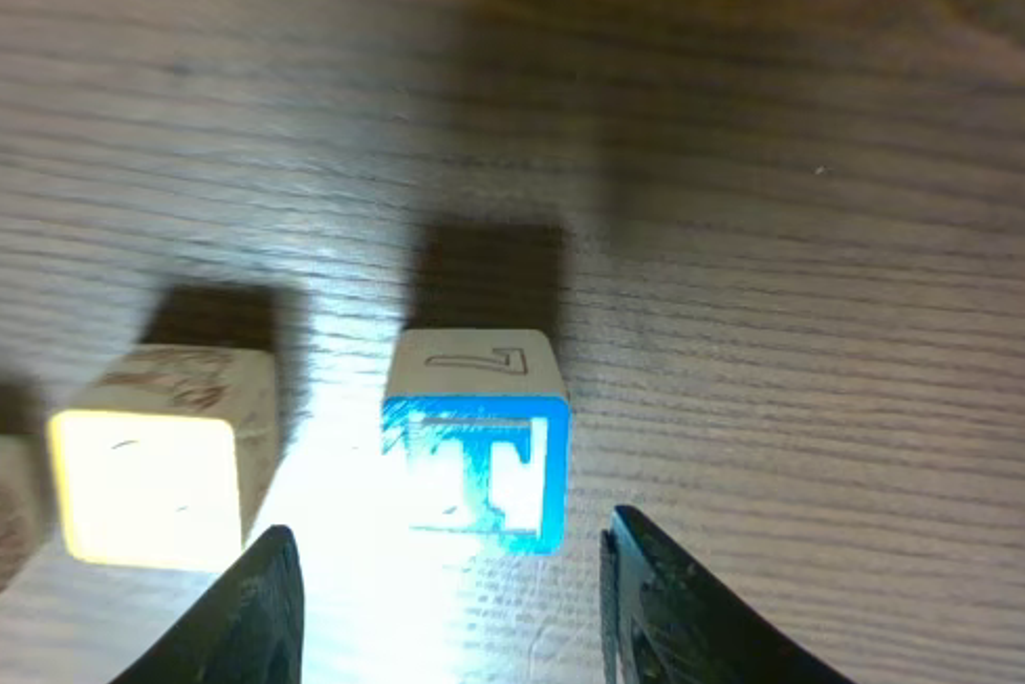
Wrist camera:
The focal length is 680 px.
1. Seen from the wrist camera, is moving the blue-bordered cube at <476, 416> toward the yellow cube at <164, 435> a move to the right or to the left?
Left.
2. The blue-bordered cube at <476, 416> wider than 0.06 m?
No.
